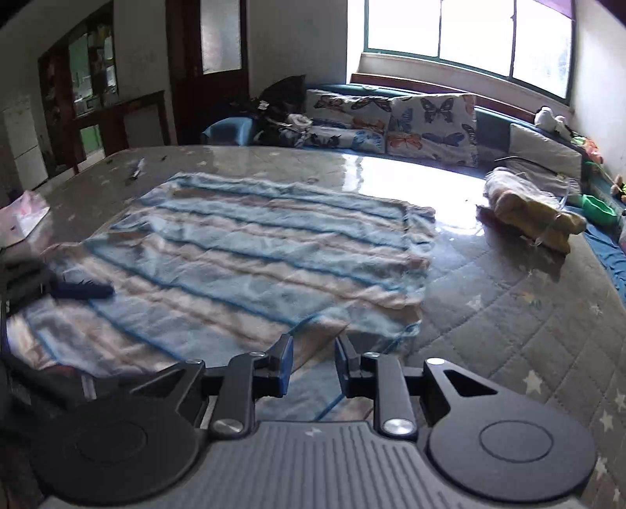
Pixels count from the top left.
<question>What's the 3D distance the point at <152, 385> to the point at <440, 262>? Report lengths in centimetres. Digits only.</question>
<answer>28.8</answer>
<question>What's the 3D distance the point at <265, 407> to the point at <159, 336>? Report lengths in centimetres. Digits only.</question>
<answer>10.7</answer>
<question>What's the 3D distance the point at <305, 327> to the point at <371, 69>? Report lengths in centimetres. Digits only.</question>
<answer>266.5</answer>
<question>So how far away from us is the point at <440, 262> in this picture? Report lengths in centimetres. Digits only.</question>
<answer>28.7</answer>
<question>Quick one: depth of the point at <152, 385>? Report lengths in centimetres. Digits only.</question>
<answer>6.6</answer>
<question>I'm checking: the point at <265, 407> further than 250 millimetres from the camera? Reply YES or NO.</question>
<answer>NO.</answer>
